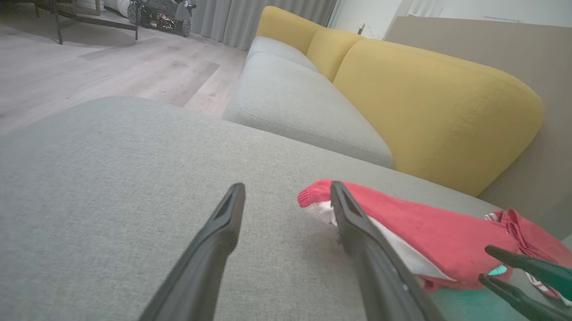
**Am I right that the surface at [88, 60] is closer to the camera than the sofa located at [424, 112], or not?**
No.

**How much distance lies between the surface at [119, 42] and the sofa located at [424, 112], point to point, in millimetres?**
About 2247 mm.

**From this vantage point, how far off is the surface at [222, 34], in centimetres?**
About 321.0 cm.

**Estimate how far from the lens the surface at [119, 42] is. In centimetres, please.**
About 171.2 cm.

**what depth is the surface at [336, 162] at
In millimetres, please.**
About 424 mm.

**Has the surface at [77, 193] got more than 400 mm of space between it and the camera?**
No.

